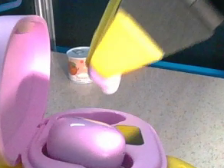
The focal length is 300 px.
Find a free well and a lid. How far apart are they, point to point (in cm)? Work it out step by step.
Free well: at (110, 117), depth ~ 10.4 cm
Lid: at (9, 88), depth ~ 8.8 cm
Offset in the image plane ~ 3.3 cm
Depth offset = 10.4 - 8.8 = 1.6 cm
Straight-line distance = sqrt(offset in the image plane**2 + depth offset**2) = sqrt(3.3**2 + 1.6**2) = 3.7 cm
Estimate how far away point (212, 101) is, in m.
0.580
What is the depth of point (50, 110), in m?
0.580
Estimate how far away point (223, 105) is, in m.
0.565
